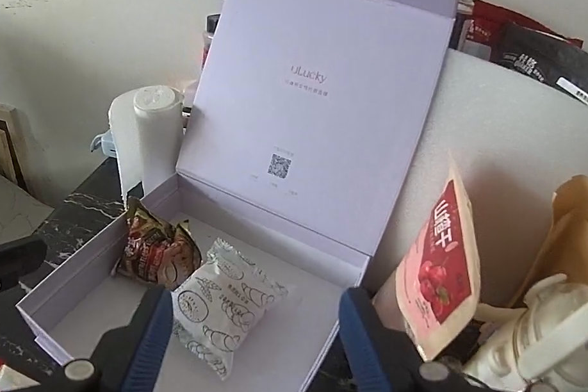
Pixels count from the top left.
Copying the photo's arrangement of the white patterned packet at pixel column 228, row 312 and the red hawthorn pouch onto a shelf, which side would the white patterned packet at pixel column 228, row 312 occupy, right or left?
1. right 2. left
2
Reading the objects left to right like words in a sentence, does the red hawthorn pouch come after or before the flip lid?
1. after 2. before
2
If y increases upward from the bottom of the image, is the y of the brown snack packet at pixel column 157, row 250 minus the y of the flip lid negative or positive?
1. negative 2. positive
2
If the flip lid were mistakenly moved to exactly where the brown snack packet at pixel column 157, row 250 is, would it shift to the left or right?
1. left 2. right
1
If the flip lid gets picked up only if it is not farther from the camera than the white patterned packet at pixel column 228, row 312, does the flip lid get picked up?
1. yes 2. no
1
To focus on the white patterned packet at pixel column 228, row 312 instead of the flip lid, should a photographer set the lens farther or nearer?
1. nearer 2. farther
2
